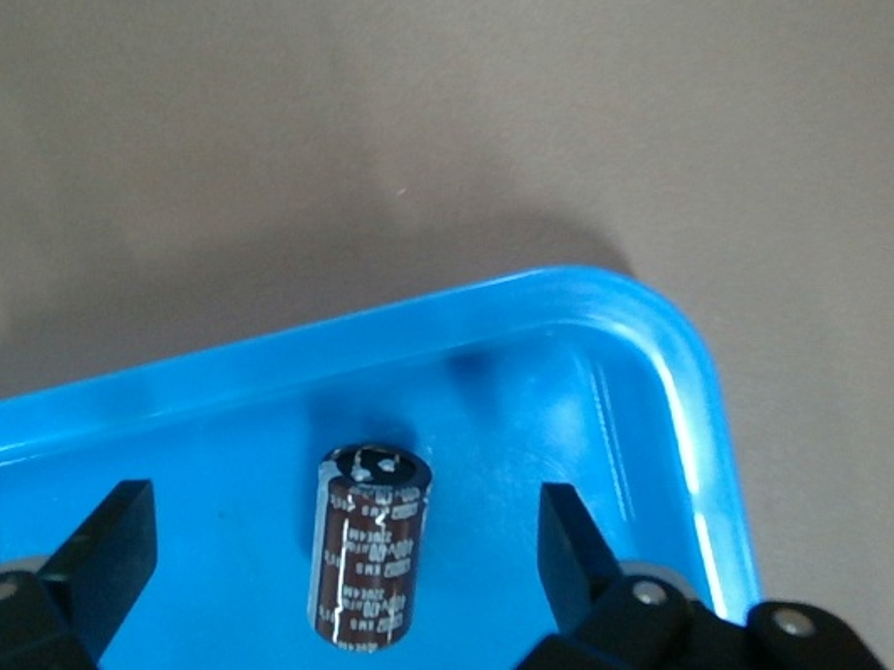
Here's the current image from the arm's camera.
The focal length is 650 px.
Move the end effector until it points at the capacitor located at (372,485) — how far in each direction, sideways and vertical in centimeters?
Right by 0.7 cm, then up by 0.8 cm.
